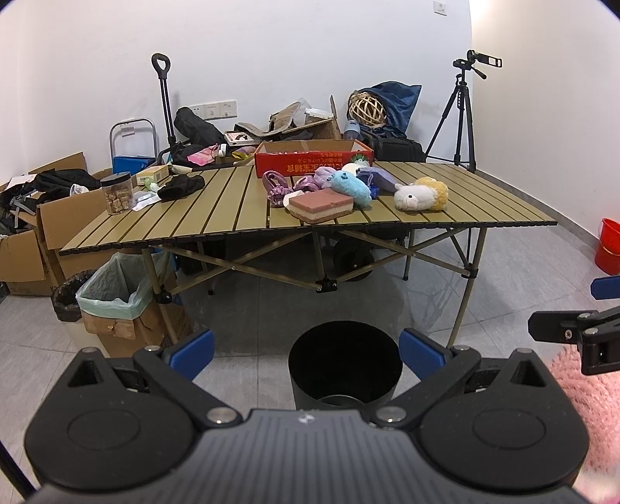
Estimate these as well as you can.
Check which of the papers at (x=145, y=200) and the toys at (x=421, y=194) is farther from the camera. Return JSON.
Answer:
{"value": "papers"}
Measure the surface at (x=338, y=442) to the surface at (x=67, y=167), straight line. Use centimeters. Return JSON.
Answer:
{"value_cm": 195.3}
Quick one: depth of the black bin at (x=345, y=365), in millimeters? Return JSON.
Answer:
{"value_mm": 657}
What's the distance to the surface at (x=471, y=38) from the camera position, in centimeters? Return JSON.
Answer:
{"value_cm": 117.5}
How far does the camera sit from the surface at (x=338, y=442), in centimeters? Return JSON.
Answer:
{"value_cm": 5.0}
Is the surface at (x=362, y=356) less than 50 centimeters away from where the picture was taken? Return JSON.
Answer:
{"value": false}
